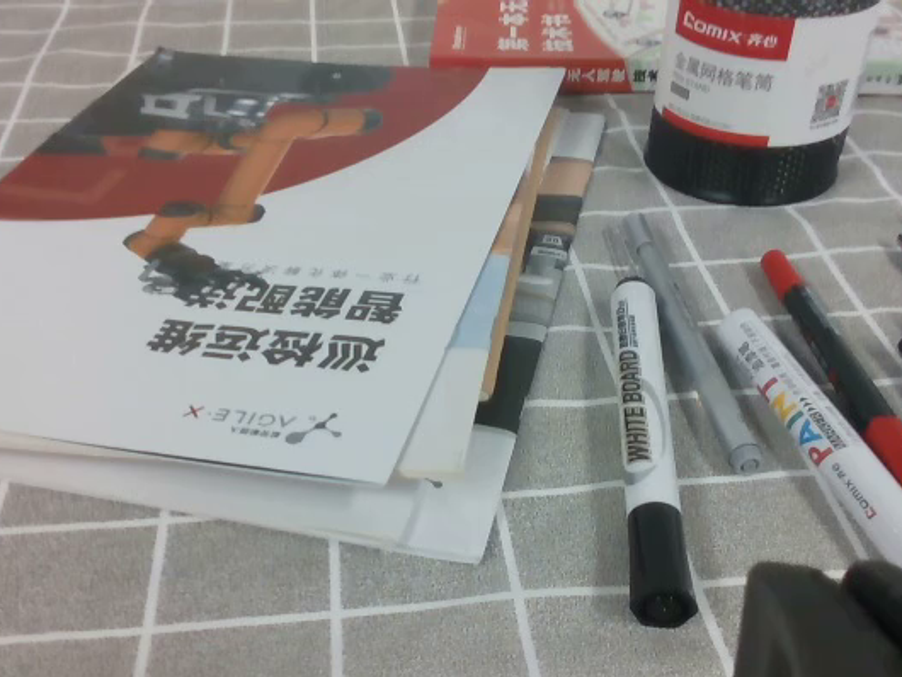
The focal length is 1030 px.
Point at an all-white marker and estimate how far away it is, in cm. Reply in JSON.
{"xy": [846, 477], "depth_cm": 29.2}
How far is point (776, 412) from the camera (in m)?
0.323
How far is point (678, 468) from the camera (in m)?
0.312
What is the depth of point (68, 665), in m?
0.262
